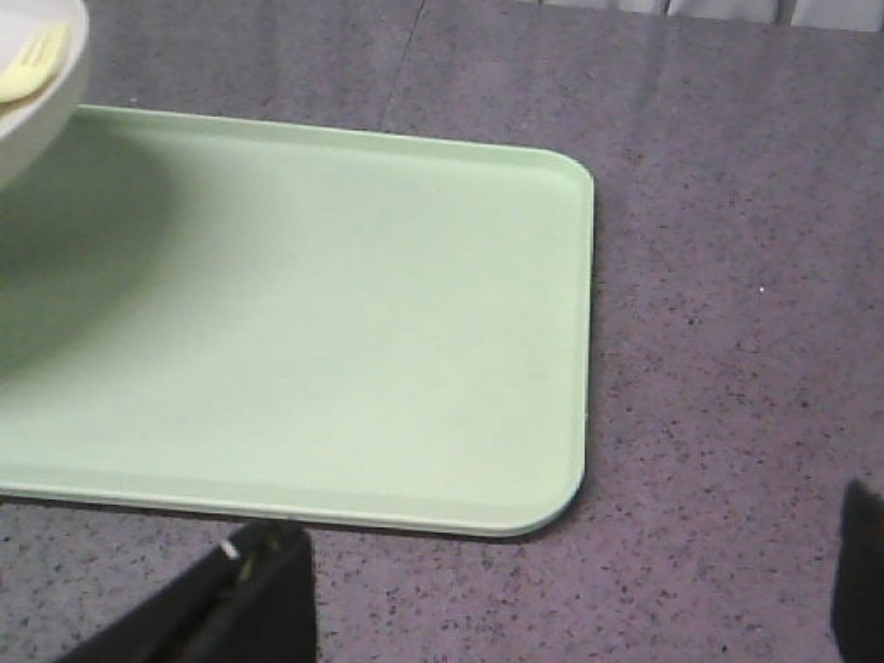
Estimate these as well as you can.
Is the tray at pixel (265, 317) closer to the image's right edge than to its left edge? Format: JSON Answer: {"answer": "no"}
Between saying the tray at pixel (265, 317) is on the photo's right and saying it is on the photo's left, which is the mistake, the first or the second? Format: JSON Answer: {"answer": "the first"}
